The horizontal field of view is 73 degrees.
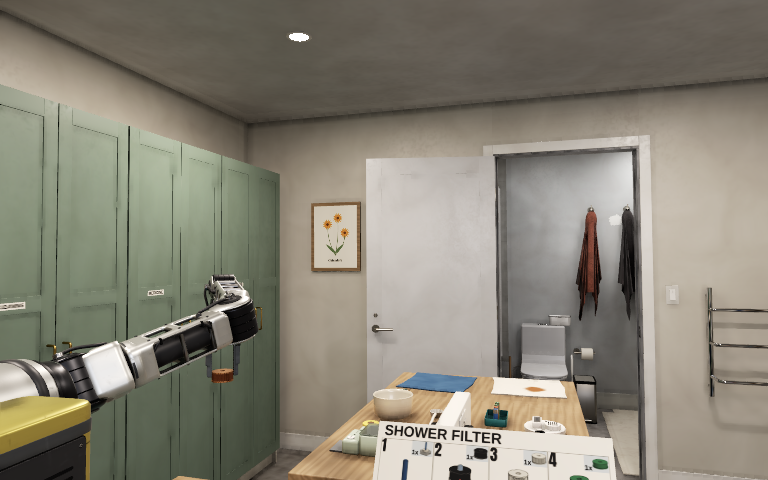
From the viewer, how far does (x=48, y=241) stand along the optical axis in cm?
196.5

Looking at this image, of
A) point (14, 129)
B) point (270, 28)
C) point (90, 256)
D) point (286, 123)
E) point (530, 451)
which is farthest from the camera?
point (286, 123)

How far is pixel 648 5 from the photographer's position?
222.4cm

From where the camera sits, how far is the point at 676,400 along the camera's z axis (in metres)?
3.21

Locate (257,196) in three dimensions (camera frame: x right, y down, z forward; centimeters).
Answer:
(-83.8, -28.8, 344.5)

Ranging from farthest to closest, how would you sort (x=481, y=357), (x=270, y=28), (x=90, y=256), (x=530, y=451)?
(x=481, y=357)
(x=270, y=28)
(x=90, y=256)
(x=530, y=451)

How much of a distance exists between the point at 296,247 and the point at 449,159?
1339 mm

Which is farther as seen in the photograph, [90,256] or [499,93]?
[499,93]

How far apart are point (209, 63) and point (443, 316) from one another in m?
2.12

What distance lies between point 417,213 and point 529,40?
1.36 metres

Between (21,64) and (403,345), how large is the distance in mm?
2598

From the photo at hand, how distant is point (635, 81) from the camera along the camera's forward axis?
125.66 inches

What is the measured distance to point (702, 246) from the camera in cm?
320.1

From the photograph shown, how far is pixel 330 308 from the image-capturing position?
3.88 m

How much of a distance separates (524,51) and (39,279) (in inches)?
95.96

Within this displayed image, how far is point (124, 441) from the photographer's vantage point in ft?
7.58

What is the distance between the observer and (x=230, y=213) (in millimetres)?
3147

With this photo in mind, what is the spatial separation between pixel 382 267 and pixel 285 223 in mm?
928

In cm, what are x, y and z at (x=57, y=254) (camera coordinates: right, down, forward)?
(-125.6, 5.6, 200.1)

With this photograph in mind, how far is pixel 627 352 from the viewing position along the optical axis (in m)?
4.89

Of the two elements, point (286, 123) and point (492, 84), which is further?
point (286, 123)

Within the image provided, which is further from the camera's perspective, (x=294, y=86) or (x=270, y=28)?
(x=294, y=86)

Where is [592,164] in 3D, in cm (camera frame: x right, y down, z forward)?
(201.3, -72.9, 502.4)
